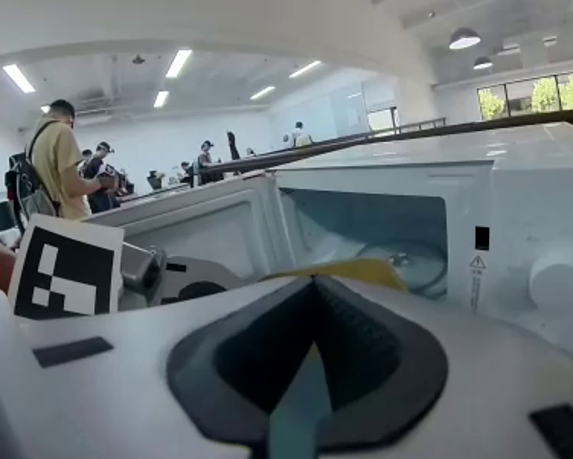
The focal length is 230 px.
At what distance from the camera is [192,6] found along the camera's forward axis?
1.48 meters

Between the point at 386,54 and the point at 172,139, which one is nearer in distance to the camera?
the point at 386,54

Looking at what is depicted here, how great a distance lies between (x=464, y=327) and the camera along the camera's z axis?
0.07m

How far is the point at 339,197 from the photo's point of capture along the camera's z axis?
51.3 centimetres

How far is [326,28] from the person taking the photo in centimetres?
233.6

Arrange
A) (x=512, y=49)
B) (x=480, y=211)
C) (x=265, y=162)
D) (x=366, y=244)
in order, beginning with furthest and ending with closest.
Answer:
(x=512, y=49), (x=265, y=162), (x=366, y=244), (x=480, y=211)

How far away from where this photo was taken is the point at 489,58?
9.569 ft

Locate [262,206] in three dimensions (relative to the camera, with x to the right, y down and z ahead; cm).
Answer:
(-4.1, -3.9, 40.4)

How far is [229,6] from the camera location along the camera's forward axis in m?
1.65

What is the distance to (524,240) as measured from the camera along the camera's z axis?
0.353ft

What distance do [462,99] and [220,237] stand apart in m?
6.13

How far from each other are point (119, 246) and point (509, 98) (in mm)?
6578

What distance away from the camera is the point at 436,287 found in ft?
1.04

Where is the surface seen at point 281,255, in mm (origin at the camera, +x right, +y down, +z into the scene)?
(-10, 49, 447)

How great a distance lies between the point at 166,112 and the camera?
4.66 m

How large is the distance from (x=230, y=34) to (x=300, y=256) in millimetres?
2450

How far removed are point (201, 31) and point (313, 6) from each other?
5.649 ft

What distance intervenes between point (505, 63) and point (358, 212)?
617.1 centimetres

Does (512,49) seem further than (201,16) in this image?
Yes

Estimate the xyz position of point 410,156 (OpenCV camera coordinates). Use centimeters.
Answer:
(13.3, -7.3, 21.5)

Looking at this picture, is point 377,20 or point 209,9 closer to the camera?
point 209,9

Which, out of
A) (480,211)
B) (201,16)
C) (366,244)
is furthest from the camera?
(201,16)

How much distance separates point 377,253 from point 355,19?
4080 mm
